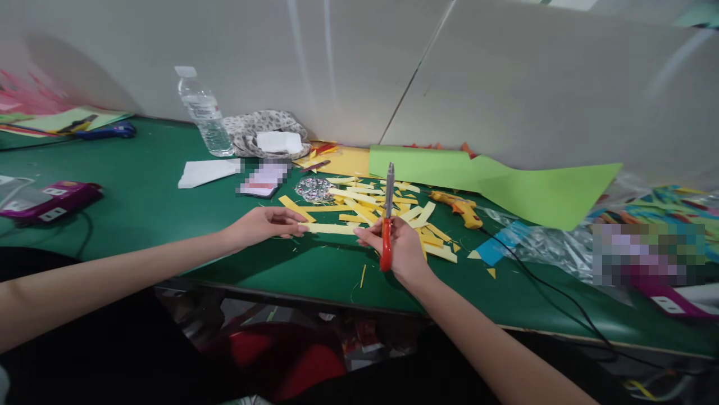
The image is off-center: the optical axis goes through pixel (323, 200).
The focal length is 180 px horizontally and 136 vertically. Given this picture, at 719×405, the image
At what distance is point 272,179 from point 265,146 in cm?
14.6

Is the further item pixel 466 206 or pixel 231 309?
pixel 231 309

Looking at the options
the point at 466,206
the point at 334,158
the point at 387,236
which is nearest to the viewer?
the point at 387,236

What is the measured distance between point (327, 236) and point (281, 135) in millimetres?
409

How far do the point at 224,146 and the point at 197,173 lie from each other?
0.131 m

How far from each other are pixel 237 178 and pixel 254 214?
189 mm

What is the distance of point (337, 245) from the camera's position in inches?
11.94

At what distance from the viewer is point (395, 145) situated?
0.590 metres

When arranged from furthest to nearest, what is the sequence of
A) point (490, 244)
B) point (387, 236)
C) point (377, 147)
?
point (377, 147) → point (490, 244) → point (387, 236)

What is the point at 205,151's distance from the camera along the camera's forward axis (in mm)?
492

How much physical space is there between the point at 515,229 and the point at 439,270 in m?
0.264

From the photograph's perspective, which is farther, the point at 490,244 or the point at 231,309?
the point at 231,309

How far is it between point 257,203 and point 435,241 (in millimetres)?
359

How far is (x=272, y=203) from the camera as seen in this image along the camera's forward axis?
0.366 m

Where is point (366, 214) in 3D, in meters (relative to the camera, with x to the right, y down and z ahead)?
(0.088, 0.038, 0.364)

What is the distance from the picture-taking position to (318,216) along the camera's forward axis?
35.2cm

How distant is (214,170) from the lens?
41.3 cm

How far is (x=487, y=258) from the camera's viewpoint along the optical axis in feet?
1.060

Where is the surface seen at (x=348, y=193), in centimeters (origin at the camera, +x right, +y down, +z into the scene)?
(5.5, -2.0, 39.4)

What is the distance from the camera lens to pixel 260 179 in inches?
15.54

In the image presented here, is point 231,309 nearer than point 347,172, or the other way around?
point 347,172

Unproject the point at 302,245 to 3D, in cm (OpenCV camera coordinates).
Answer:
(-3.5, 9.9, 30.0)

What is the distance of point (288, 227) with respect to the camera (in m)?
0.261
